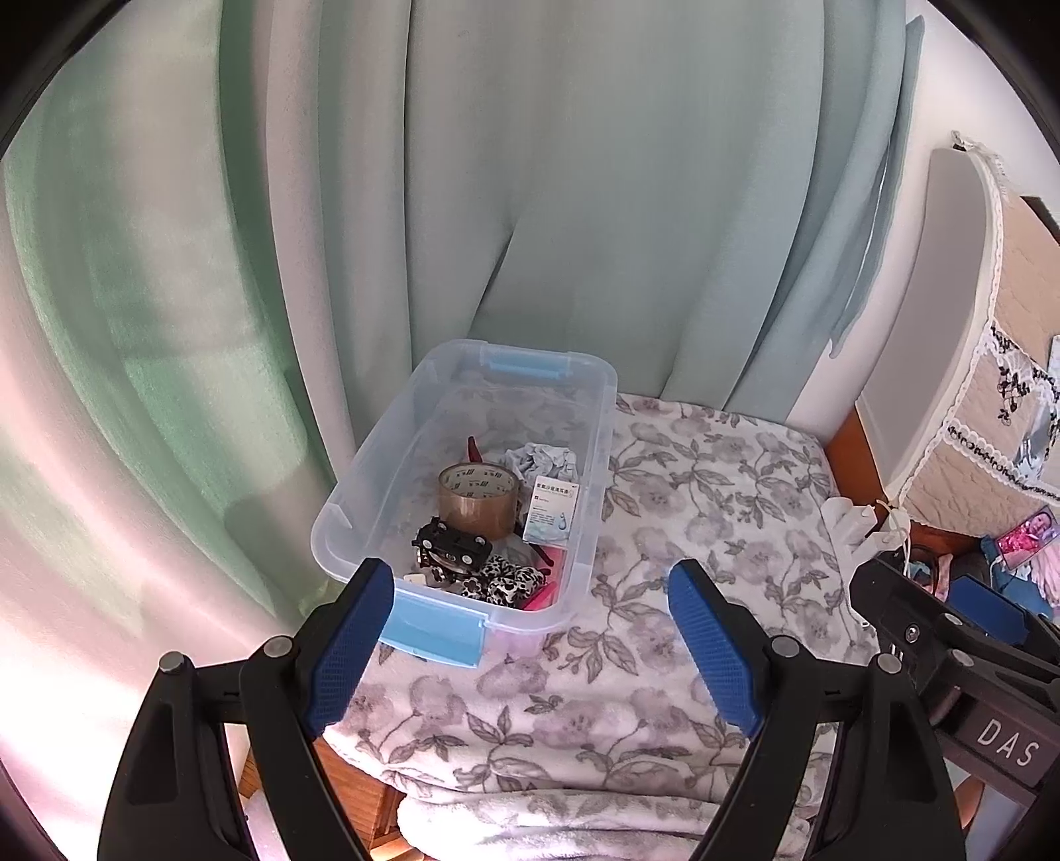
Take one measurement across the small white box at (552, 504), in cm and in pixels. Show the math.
Physical size: about 6.9 cm
Opposite edges: (543, 545), (558, 480)
Apparent size = sqrt((558 - 543)^2 + (545 - 480)^2) = 67 px
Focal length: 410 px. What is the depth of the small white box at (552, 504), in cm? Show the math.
Depth = focal length * physical size / apparent size = 410 * 6.9 / 67 = 42.2 cm
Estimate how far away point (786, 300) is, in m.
0.427
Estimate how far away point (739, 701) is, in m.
0.064
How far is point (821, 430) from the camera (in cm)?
58.3
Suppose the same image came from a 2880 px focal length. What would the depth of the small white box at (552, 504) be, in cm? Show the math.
Depth = focal length * physical size / apparent size = 2880 * 6.9 / 67 = 296.6 cm
